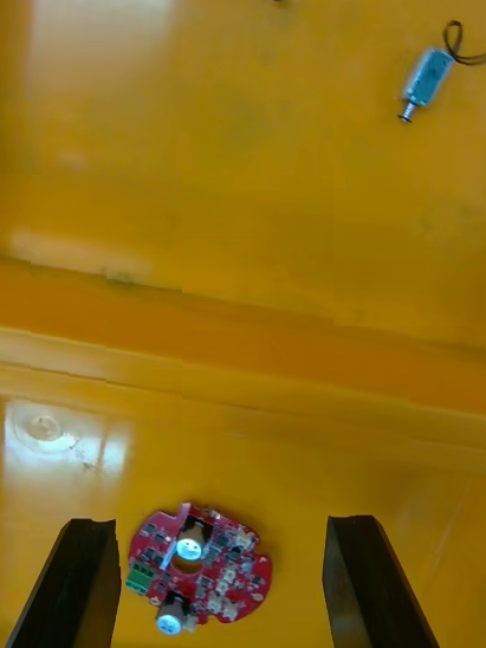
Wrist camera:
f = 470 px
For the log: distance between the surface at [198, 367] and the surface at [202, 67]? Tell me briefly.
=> Estimated: 0.127 m.
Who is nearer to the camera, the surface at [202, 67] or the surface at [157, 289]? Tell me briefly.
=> That's the surface at [202, 67].
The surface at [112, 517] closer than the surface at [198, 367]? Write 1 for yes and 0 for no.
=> 0
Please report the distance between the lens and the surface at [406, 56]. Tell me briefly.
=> I'd estimate 0.197 m.
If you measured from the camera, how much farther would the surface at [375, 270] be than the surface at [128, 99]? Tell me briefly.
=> Roughly 0.034 m farther from the camera.
